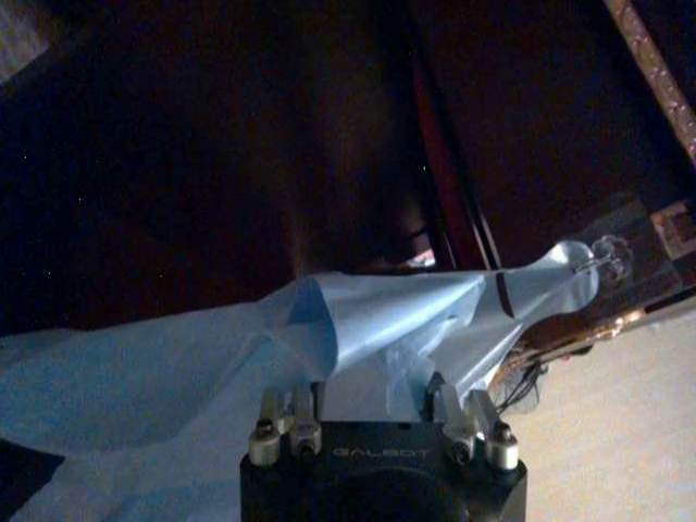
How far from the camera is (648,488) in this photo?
2.13m

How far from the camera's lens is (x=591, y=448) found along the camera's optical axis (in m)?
2.27

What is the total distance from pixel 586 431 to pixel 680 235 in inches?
101.63

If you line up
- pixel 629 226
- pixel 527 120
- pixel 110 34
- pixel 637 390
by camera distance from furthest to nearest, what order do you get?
1. pixel 637 390
2. pixel 110 34
3. pixel 527 120
4. pixel 629 226

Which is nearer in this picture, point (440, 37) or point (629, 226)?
point (629, 226)

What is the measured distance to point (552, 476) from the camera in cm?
229.7

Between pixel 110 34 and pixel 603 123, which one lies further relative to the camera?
pixel 110 34

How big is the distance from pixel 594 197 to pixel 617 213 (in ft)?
0.05

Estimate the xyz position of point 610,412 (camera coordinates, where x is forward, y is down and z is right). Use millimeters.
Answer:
(2266, 716, 1681)

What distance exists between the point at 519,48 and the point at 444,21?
0.07 meters

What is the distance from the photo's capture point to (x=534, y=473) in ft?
7.59

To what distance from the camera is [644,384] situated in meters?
2.24

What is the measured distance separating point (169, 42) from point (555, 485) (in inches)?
108.04

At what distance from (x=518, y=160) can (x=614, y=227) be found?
7.4 cm

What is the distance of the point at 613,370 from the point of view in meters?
2.29

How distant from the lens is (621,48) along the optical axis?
261 mm

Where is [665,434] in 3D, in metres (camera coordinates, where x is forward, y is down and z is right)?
(2.173, 0.786, 1.947)

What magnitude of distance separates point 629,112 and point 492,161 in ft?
0.31

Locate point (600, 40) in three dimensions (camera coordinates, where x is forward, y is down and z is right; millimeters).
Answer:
(266, -128, 190)

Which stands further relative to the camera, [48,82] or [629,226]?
[48,82]

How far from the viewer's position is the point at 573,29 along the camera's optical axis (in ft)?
0.90

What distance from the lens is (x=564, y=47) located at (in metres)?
0.27

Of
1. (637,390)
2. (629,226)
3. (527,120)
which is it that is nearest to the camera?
(629,226)
